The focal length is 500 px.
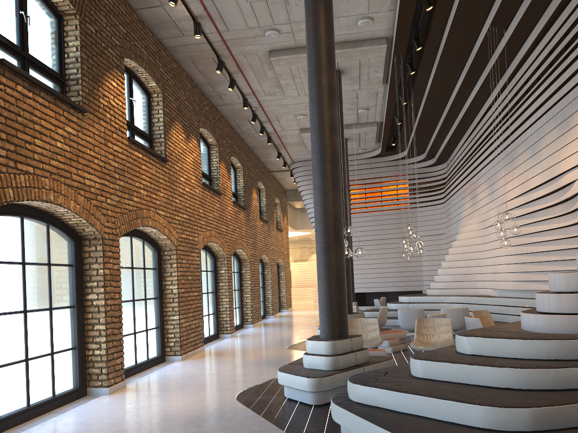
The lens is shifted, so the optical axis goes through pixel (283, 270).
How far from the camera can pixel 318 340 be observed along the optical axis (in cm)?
624

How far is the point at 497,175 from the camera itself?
1068 centimetres

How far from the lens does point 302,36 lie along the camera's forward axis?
9541mm

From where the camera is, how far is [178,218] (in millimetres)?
9955

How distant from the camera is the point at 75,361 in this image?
682cm

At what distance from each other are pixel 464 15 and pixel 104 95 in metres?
5.97

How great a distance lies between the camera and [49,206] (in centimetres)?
601

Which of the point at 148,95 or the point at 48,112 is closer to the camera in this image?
the point at 48,112

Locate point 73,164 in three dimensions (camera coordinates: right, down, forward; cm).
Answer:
(-267, -134, 634)

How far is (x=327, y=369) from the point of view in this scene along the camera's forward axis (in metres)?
6.08

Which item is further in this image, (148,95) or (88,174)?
(148,95)

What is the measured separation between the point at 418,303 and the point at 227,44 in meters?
7.83

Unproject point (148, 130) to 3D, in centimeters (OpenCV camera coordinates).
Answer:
(-254, -264, 940)

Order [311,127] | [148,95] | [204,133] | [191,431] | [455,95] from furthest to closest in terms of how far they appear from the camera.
[204,133] > [455,95] > [148,95] > [311,127] > [191,431]

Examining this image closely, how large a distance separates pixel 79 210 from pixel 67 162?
61 centimetres

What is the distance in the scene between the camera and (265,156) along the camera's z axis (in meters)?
18.5

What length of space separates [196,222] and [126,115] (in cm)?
307

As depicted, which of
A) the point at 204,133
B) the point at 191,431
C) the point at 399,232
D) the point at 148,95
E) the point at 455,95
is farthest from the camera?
the point at 399,232

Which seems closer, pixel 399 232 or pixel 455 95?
pixel 455 95

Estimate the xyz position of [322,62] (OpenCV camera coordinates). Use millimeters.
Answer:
(497, -2670, 6380)

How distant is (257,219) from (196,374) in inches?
410

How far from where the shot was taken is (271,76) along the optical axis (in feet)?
37.1

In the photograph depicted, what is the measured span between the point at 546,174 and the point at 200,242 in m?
7.03
